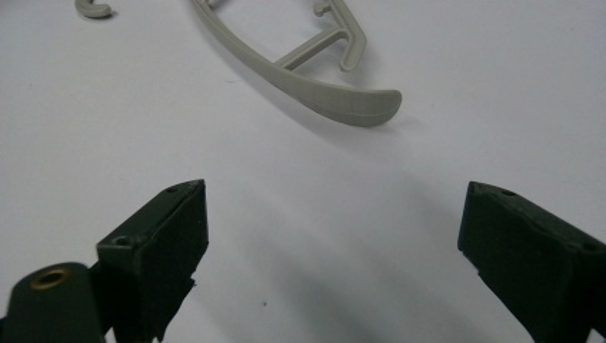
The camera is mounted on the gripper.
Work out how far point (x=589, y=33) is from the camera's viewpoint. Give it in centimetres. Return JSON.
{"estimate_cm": 19.6}
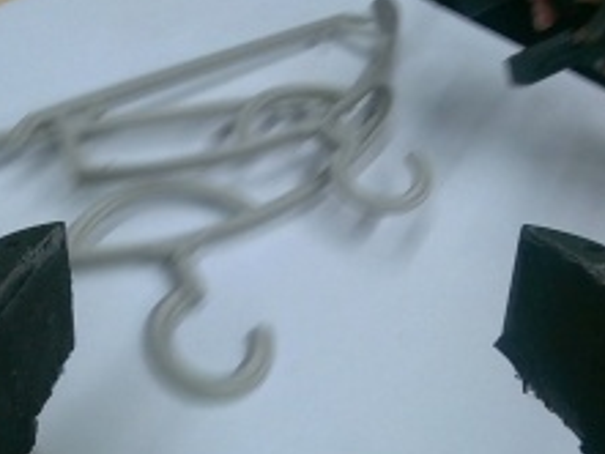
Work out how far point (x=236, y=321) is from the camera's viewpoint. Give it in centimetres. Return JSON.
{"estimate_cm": 32.6}
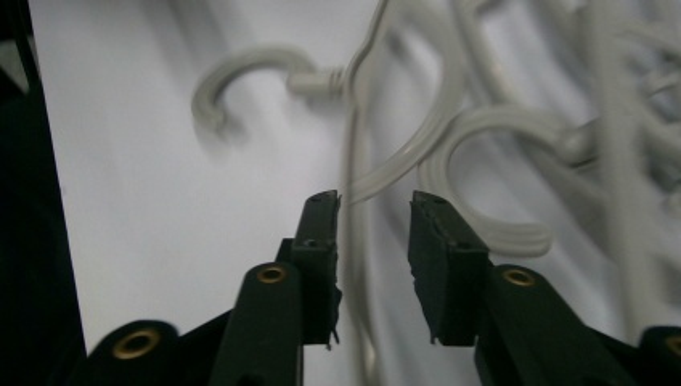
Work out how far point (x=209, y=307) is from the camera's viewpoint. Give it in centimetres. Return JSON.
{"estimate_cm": 15.4}
